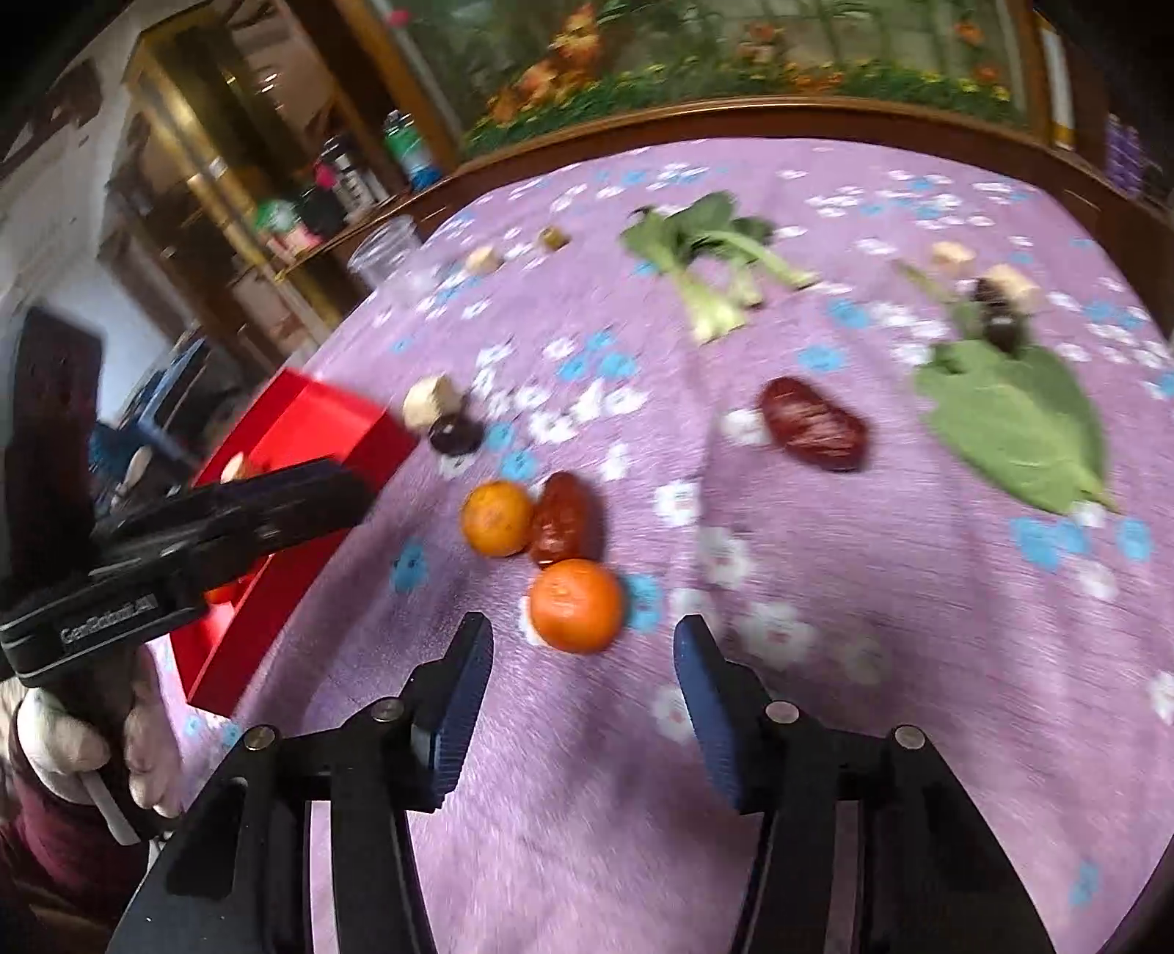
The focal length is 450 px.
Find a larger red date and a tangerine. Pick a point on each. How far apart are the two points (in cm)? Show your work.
Larger red date: pixel (813, 428), depth ~ 15.4 cm
Tangerine: pixel (577, 597), depth ~ 15.0 cm
Difference across the image ~ 10.8 cm
Depth difference = 15.4 - 15.0 = 0.4 cm
Straight-line distance = sqrt(difference across the image**2 + depth difference**2) = sqrt(10.8**2 + 0.4**2) = 10.8 cm
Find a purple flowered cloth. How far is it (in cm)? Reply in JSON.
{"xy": [899, 591], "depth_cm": 13.0}
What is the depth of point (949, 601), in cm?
11.9
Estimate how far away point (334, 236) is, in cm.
132.3
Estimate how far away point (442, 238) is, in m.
0.52
